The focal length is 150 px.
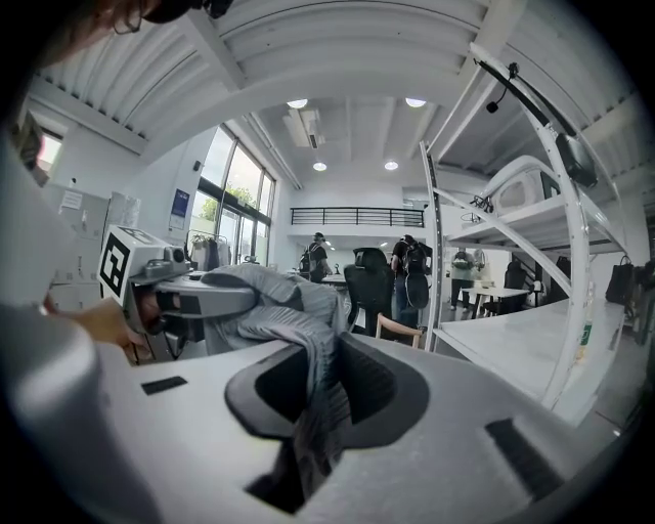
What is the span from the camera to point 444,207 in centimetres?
441.0

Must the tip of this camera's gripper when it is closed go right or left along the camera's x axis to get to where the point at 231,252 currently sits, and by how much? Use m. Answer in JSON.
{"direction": "left", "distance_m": 2.712}

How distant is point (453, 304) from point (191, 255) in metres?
5.916

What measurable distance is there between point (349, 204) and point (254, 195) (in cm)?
385.6

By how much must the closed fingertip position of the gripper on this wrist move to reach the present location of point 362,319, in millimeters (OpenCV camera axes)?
(294, 465, 1130)

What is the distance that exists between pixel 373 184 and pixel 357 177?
0.757m

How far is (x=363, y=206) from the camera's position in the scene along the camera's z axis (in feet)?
21.016

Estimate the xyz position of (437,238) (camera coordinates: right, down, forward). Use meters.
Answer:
(0.513, -0.093, 0.639)

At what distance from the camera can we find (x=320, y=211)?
6.672 meters

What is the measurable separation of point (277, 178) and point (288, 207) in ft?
4.442

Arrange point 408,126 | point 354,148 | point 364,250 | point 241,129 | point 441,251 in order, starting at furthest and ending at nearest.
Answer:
point 354,148 → point 408,126 → point 241,129 → point 364,250 → point 441,251

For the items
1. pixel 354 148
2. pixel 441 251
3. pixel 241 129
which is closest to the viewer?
pixel 441 251

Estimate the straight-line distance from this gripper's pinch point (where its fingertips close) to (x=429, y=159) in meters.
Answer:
0.974

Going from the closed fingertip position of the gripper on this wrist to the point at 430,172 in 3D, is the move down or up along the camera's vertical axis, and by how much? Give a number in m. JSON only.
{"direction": "up", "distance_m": 0.502}

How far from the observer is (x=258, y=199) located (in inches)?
196.29

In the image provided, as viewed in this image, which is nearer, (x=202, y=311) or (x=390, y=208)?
(x=202, y=311)

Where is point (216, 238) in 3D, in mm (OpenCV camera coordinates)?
(-2763, -482, 3295)

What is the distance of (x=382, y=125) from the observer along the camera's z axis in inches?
168.29

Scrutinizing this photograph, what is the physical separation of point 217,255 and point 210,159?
94.90 inches

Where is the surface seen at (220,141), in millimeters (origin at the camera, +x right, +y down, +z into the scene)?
(-2813, -3040, 2941)

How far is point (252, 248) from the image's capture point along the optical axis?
15.916 ft

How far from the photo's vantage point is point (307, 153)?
5.647m

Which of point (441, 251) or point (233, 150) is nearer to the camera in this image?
point (441, 251)

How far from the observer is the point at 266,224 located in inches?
222.80

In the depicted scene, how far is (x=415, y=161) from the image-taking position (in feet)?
19.373

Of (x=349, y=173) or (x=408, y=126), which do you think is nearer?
(x=408, y=126)

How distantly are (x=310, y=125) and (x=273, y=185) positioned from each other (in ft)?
9.575
